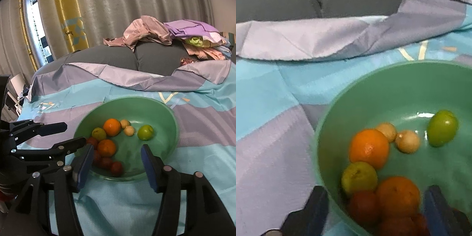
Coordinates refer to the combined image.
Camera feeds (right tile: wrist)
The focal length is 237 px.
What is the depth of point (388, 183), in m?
0.210
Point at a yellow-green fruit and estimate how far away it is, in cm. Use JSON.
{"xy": [359, 178], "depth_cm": 20.3}
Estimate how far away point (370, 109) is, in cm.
26.0
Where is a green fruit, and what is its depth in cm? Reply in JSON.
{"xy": [441, 127], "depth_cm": 25.1}
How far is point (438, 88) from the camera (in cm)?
26.8
